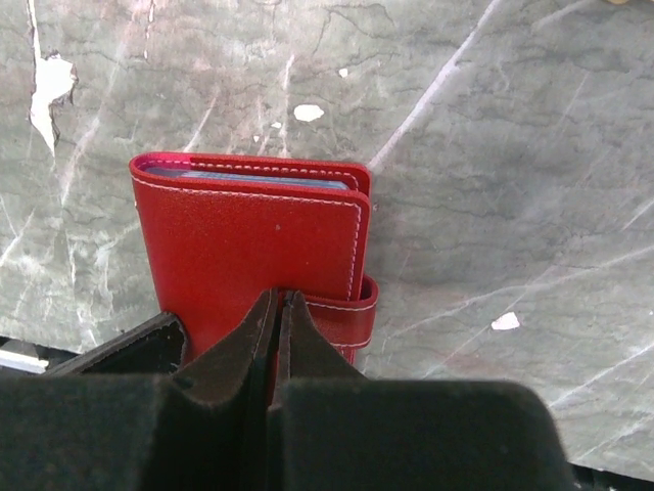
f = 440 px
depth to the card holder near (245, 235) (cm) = 14
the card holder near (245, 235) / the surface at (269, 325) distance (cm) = 4
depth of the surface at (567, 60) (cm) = 12
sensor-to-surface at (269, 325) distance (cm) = 11
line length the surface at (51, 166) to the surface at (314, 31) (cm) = 10
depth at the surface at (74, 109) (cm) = 14
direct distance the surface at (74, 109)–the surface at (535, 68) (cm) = 14
